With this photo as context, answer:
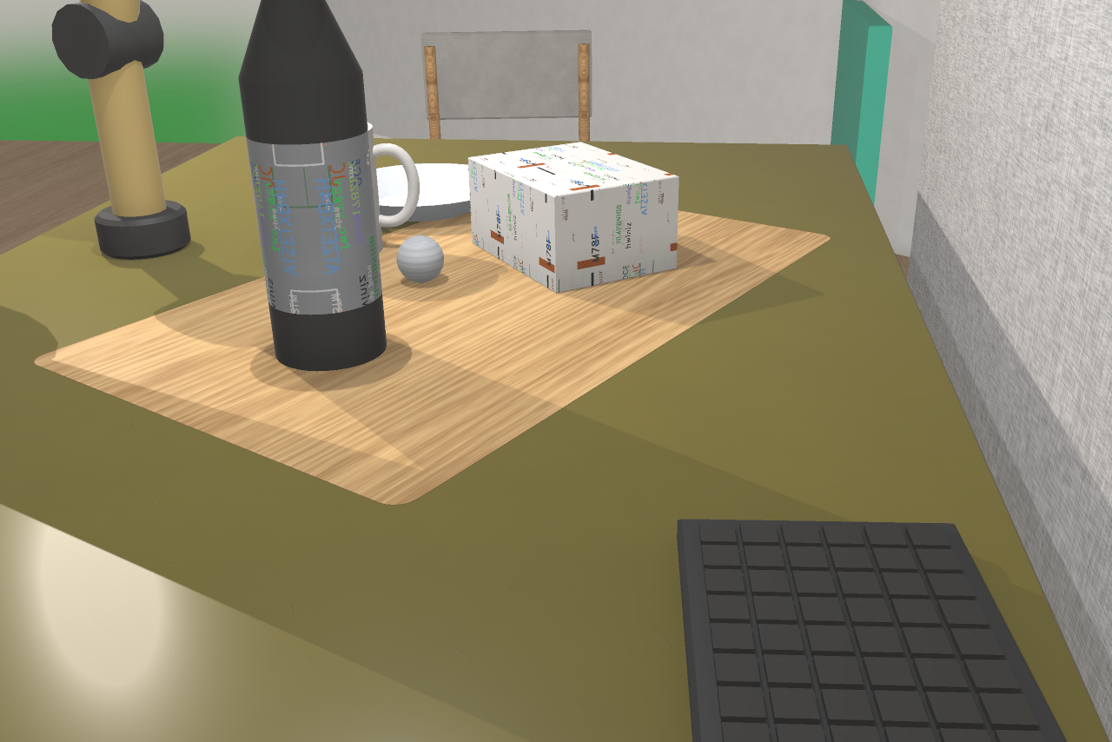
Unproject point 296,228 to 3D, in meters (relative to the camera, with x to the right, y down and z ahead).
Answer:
(-0.162, -0.089, 0.675)

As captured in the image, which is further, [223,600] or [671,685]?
[223,600]

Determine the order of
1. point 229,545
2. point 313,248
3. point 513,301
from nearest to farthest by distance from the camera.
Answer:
point 229,545, point 313,248, point 513,301

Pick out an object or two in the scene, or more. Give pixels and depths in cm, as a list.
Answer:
- box (574,215): 82.7 cm

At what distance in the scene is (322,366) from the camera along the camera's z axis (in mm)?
713

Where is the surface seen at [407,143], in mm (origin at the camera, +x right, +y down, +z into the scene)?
(-187, -286, 1360)

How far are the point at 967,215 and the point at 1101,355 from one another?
41.3 cm

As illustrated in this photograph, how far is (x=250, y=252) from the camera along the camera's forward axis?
95.7 cm

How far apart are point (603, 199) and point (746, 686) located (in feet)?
1.637

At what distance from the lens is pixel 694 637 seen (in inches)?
17.03

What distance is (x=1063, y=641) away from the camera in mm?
448

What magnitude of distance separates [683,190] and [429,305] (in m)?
0.402

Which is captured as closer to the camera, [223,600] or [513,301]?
[223,600]

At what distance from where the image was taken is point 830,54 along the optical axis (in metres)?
3.677

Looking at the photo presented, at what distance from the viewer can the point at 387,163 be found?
1.262 meters

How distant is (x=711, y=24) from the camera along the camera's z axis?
399.0cm

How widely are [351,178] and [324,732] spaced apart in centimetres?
37.5

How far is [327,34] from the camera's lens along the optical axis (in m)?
0.649
